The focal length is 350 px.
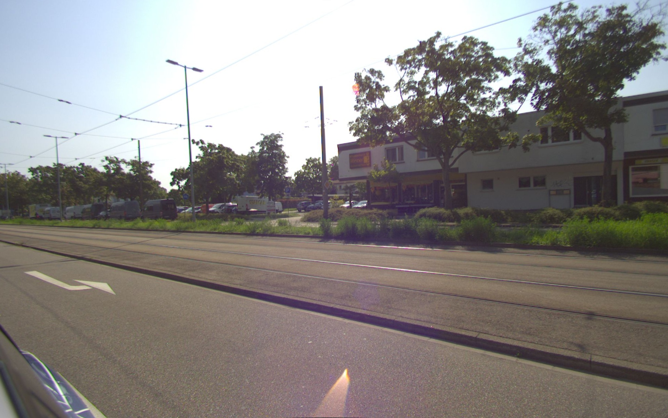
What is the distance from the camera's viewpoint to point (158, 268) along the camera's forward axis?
8892mm

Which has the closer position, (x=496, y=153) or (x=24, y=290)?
(x=24, y=290)

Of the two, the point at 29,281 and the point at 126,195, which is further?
the point at 126,195

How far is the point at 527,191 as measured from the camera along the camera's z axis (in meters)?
26.3

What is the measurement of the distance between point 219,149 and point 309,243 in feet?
97.4

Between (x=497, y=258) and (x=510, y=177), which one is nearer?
(x=497, y=258)

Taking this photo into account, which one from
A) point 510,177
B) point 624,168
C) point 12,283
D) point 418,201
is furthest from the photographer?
point 418,201

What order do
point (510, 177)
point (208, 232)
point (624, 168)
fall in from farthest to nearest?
1. point (510, 177)
2. point (624, 168)
3. point (208, 232)

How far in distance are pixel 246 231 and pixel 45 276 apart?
9089mm

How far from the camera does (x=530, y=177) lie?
26.2 m

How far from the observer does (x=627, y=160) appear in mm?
22747

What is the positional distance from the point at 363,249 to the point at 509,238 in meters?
4.23

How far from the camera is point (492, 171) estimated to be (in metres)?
27.8

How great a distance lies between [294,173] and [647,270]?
57.2 m

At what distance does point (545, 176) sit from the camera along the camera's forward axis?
25.7 metres

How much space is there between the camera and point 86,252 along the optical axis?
44.3 ft

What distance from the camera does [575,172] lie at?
971 inches

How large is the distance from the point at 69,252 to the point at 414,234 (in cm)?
1330

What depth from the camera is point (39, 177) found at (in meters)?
77.0

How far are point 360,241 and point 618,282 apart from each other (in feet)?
25.8

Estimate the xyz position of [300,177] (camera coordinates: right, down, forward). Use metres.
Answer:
(-4.90, -5.10, 60.89)

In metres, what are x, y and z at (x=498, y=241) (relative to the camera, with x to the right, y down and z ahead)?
(4.87, 0.93, 9.95)

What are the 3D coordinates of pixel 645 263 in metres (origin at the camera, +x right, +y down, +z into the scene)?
(6.29, 1.08, 6.90)
